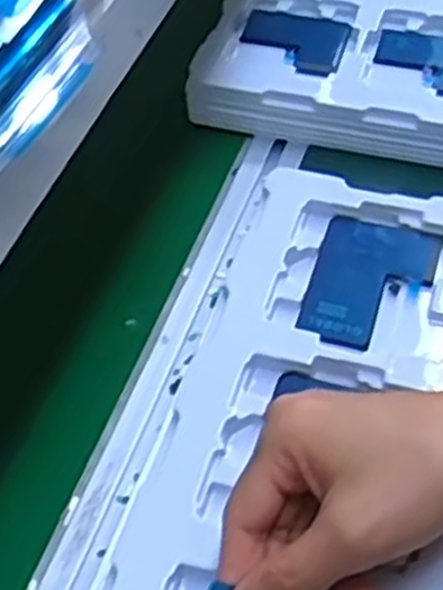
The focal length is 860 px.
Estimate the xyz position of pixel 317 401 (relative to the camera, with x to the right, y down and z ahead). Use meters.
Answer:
(0.036, 0.039, 0.319)

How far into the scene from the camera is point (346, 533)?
0.293m

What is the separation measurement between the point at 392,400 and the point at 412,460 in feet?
0.087

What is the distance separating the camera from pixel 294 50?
59.9cm

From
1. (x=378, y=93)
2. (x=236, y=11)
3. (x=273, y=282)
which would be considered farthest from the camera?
(x=236, y=11)

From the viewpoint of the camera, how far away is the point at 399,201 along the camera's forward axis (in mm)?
449

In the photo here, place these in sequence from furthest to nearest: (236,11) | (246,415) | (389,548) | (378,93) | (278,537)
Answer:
(236,11), (378,93), (246,415), (278,537), (389,548)

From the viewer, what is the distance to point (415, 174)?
1.898ft

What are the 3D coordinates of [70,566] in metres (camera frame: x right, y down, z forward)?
(-0.073, 0.132, 0.438)

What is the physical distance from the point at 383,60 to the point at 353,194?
0.183 metres

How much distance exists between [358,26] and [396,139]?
11.0 centimetres

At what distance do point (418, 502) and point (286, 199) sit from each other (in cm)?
20.9

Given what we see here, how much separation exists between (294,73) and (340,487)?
14.06 inches

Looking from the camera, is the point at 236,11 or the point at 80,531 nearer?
the point at 80,531

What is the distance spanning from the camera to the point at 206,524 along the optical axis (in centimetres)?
36.0

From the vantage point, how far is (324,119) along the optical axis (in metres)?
0.567

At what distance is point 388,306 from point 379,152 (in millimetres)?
181

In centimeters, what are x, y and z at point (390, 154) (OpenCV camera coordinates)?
(11.5, -9.5, 57.2)

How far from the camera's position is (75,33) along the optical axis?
305 mm

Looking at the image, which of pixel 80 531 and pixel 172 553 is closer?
pixel 172 553

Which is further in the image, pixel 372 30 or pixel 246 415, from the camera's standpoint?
pixel 372 30

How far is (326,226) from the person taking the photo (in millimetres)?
453

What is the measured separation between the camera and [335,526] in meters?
0.295
